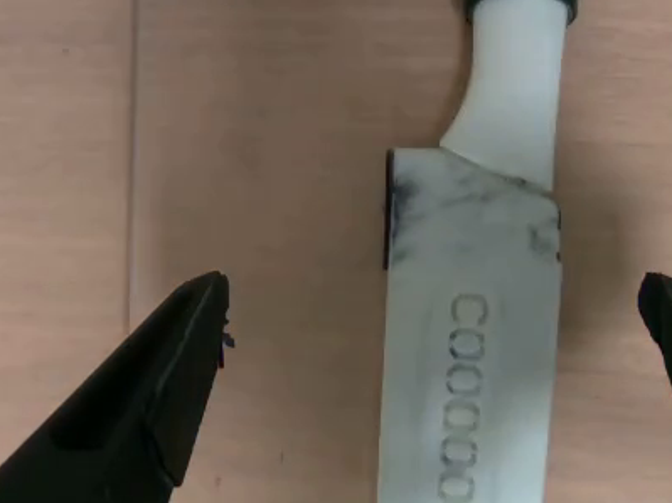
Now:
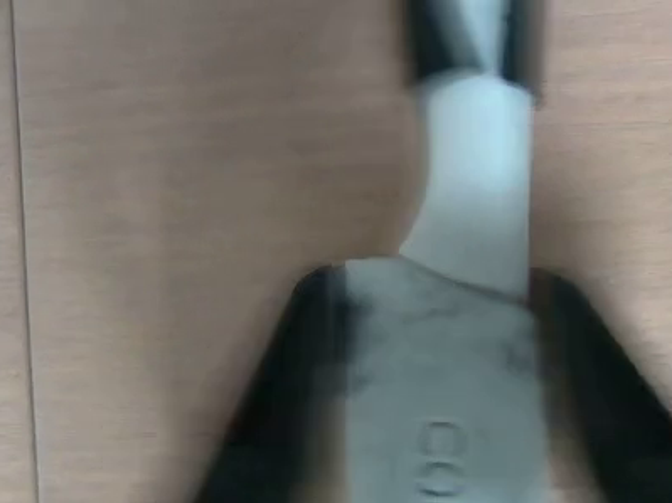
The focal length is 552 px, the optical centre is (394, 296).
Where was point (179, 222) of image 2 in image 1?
[272, 107]
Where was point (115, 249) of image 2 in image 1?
[214, 126]
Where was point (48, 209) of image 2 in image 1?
[157, 84]
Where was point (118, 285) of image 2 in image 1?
[214, 157]
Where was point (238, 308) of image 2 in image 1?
[317, 188]
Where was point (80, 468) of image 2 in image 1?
hidden
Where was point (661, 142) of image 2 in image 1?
out of view
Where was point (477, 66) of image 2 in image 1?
out of view
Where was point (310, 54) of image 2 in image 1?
out of view
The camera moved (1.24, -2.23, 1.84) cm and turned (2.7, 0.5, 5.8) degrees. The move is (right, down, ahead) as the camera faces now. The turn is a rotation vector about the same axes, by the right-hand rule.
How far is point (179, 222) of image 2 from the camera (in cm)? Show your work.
Match in image 1: (272, 107)
Lens distortion: small
With the camera's turn undone = (272, 107) rotated by (-2.7, -0.5, -5.8) degrees = (252, 148)
Parallax in y = 148 - 222 = -74 px
Pixels from centre = 148 - 296 = -148 px
Depth = (focal length × move down - pixels from centre × move ahead) / parallax = (552 × (-2.23) - (-148) × 1.84) / (-74) = (-1230.96 - (-272.32)) / (-74) = -958.64 / (-74) = 13.0 cm
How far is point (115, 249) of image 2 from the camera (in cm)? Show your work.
Match in image 1: (214, 126)
Lens distortion: small
With the camera's turn undone = (214, 126) rotated by (-2.7, -0.5, -5.8) degrees = (196, 173)
Parallax in x = 196 - 115 = 81 px
Pixels from centre = 196 - 394 = -198 px
Depth = (focal length × move right - pixels from centre × move ahead) / parallax = (552 × 1.24 - (-198) × 1.84) / 81 = (684.48 - (-364.32)) / 81 = 1048.8 / 81 = 12.9 cm
